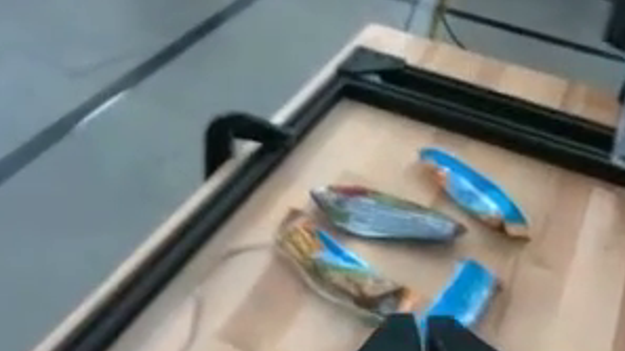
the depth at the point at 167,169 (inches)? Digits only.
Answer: 78.0
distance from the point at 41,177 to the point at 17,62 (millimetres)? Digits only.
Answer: 675
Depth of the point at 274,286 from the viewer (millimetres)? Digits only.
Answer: 511
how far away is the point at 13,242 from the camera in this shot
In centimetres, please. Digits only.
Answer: 171.7
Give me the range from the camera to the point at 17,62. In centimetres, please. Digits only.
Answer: 241.4
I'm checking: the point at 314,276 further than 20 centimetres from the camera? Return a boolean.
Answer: true
